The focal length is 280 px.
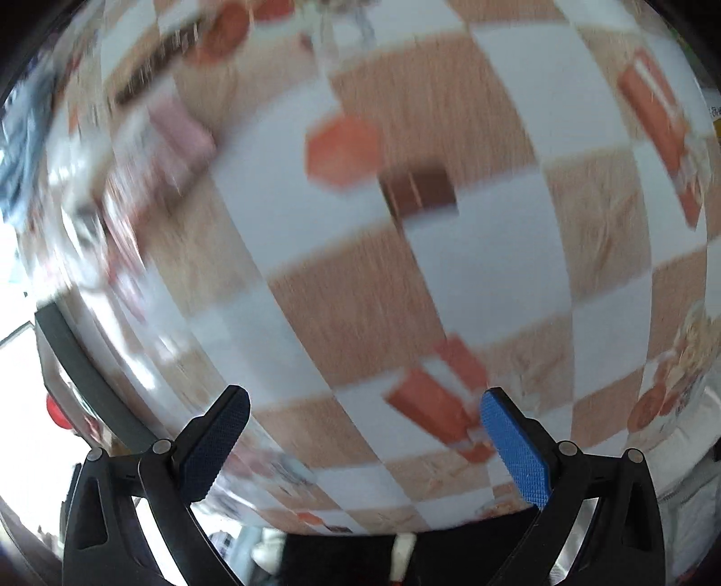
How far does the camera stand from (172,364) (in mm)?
220

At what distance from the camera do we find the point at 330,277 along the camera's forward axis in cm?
15.9

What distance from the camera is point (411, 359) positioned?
0.562ft

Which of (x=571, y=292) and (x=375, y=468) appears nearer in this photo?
(x=571, y=292)

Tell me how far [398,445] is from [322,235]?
0.17m

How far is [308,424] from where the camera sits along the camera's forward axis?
0.21m

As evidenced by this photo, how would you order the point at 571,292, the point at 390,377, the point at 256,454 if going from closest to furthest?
1. the point at 571,292
2. the point at 390,377
3. the point at 256,454

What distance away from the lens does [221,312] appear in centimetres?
18.3

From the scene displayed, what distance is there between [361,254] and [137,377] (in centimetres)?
31.5

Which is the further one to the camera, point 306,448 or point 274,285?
point 306,448

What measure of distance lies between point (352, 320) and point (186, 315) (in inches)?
5.37

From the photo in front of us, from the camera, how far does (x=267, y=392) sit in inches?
8.11

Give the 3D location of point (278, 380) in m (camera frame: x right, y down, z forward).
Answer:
(-0.064, 0.058, 0.199)

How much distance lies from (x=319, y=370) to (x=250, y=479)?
23.6 centimetres

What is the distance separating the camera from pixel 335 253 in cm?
15.1

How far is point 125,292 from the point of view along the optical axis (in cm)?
19.6

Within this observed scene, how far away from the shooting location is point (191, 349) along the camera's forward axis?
20.5 cm

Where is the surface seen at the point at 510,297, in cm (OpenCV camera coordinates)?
(8.3, -0.4, 14.1)

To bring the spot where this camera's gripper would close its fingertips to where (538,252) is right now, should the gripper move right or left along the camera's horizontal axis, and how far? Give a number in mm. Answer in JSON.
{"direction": "right", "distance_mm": 93}

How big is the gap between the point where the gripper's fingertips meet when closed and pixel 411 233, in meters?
0.08

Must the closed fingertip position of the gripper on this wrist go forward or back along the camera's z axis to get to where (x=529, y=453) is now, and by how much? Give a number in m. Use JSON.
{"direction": "back", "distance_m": 0.067}

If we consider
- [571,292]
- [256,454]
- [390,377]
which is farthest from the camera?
[256,454]

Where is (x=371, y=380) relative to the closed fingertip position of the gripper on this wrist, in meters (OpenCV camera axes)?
(0.005, 0.015, 0.054)

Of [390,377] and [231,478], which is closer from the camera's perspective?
[390,377]

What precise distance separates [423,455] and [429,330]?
0.12 m

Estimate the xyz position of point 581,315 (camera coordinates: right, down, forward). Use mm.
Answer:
(137, 7, 135)

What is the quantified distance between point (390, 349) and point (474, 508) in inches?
9.97
